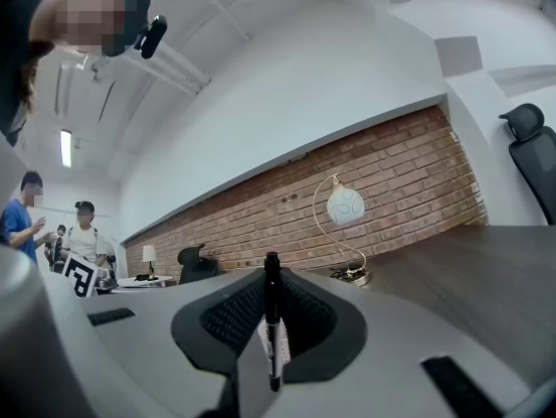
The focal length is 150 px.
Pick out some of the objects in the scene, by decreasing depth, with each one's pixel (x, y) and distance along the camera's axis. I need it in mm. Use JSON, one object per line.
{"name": "white table lamp", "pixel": [149, 253], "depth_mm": 1271}
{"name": "black office chair", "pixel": [195, 267], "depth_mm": 1070}
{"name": "white table lamp", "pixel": [345, 205], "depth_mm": 472}

